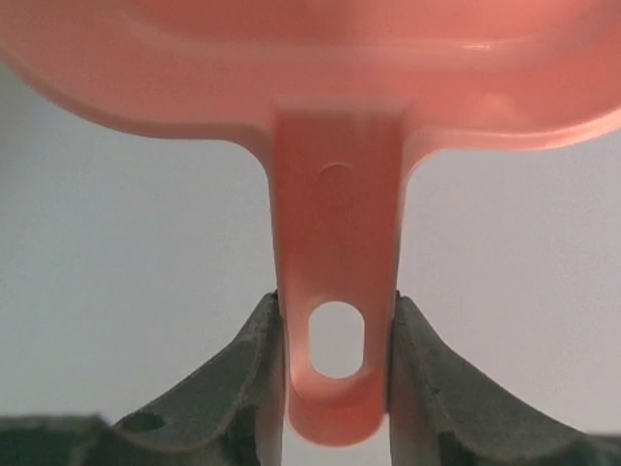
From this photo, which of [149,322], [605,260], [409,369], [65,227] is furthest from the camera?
[65,227]

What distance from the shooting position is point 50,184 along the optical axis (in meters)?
0.55

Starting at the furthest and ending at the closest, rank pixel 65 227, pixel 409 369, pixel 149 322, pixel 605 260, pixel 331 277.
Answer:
pixel 65 227 > pixel 149 322 > pixel 605 260 > pixel 331 277 > pixel 409 369

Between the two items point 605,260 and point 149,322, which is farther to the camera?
point 149,322

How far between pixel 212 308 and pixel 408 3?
1.235 feet

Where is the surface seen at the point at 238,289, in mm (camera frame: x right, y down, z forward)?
(-58, 46, 476)

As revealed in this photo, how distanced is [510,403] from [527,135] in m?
0.05

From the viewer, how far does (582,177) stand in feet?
1.55

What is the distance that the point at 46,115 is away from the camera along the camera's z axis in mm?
583

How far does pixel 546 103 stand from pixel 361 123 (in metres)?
0.04

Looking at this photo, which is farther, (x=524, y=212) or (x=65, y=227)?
(x=65, y=227)

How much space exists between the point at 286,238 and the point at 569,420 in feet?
1.17

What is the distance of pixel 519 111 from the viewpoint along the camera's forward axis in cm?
10.9

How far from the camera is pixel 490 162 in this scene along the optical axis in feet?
1.60

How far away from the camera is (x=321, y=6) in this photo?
0.421 ft

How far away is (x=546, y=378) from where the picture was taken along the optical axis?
0.41 m

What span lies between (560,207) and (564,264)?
0.05m

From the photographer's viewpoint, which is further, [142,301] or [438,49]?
[142,301]

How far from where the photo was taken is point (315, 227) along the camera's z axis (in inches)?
4.66

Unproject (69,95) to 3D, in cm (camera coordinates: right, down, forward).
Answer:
(-4.3, -2.5, 10.7)

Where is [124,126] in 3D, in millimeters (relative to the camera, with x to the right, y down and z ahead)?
(-34, -19, 108)

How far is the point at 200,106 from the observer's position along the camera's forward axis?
0.367 feet

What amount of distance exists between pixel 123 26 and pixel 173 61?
0.046 feet
